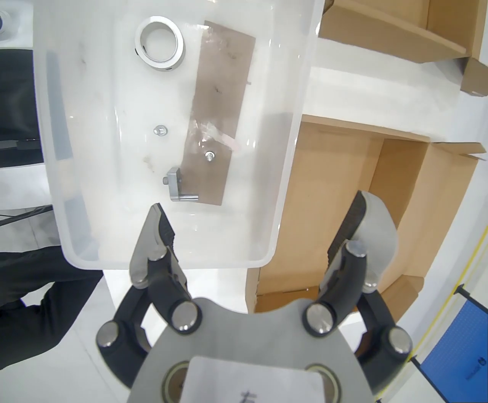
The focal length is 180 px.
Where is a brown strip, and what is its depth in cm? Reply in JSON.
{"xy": [220, 95], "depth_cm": 21.8}
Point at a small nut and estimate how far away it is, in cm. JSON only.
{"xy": [160, 131], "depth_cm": 21.6}
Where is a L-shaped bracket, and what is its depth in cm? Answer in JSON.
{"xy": [176, 186], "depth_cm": 23.6}
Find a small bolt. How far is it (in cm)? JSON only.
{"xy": [209, 154], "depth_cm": 24.0}
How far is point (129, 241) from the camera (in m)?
0.26
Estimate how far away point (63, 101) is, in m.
0.18
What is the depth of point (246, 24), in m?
0.20
